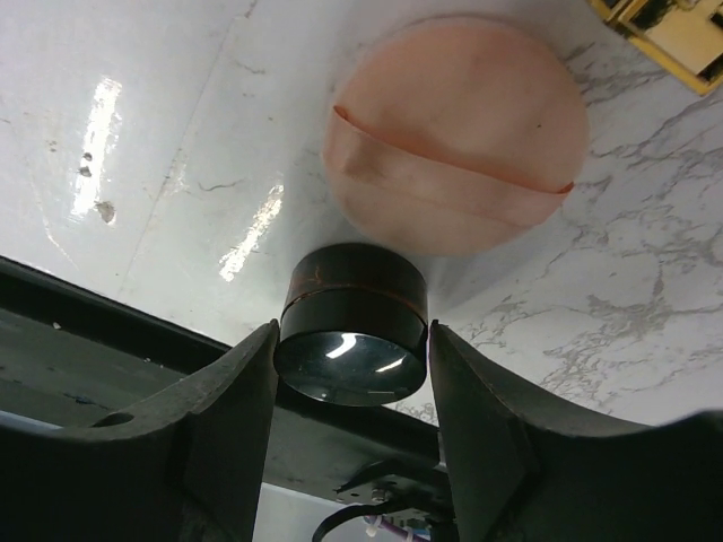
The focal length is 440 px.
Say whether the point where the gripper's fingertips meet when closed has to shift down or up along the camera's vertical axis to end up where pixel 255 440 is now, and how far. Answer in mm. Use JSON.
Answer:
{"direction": "down", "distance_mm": 23}

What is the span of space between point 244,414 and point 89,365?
0.14 m

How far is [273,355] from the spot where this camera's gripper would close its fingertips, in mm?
29

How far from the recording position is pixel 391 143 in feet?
0.30

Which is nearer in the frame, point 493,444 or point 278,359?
point 493,444

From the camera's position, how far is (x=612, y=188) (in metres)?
0.11

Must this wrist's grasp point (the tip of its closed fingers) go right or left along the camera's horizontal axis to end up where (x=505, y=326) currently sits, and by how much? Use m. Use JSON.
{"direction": "right", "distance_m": 0.055}

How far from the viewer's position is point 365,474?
0.933ft

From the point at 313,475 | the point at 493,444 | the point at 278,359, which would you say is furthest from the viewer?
the point at 313,475

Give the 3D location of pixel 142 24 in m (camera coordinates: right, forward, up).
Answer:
(-0.045, 0.091, 0.052)

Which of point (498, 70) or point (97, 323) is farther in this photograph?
point (97, 323)

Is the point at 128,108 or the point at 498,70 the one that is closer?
the point at 498,70

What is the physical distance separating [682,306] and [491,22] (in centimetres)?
11.5

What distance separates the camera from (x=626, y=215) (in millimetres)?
117

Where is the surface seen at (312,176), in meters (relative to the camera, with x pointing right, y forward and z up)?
(-0.012, 0.117, 0.025)

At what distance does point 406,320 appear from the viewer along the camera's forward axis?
12.6 centimetres

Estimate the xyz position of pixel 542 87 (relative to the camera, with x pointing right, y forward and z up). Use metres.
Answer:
(0.035, 0.084, 0.035)

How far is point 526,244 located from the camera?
128 millimetres

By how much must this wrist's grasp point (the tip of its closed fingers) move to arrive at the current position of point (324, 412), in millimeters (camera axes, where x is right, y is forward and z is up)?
(-16, 84, -54)

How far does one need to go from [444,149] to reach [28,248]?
5.67 inches

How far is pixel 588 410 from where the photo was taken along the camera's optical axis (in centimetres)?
7.9

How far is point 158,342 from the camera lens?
0.655 feet

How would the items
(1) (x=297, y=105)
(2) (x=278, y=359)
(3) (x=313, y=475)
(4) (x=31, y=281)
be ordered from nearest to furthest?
1. (1) (x=297, y=105)
2. (2) (x=278, y=359)
3. (4) (x=31, y=281)
4. (3) (x=313, y=475)

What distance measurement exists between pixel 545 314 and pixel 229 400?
0.359ft

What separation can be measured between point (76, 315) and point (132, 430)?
15.1cm

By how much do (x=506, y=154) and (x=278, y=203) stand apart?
0.207 feet

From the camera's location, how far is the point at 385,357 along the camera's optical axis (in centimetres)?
12.5
